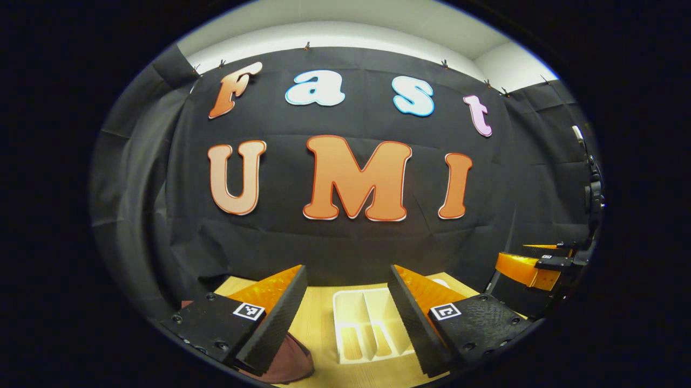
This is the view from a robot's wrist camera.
Prompt: is the spot at x=374, y=290 more distant from the lens than the black cloth wall @ x=345, y=253
a: No
b: Yes
Response: a

Prompt: Is the spot at x=283, y=146 nearer than 1.1 meters to the camera or not?
a: Yes
b: No
Response: a

Prompt: Please tell me the depth of the spot at x=482, y=182 as seen from the camera.
a: 0.910 meters
b: 1.381 meters
c: 2.097 meters
d: 0.599 meters
Response: d

Prompt: From the camera, how far is the spot at x=335, y=255?
a: 2.439 meters
b: 0.310 meters
c: 0.617 meters
d: 1.227 meters
Response: c

Prompt: Estimate how far from the lens the spot at x=438, y=166 is.
a: 1.040 meters
b: 0.570 meters
c: 0.312 meters
d: 1.900 meters
Response: b

Prompt: How far from the camera would you say the spot at x=346, y=113 is?
a: 1.103 meters
b: 4.327 meters
c: 2.185 meters
d: 0.557 meters
Response: d

Prompt: At what distance from the camera does the spot at x=360, y=209 appear?
a: 0.840 meters
b: 0.590 meters
Response: b

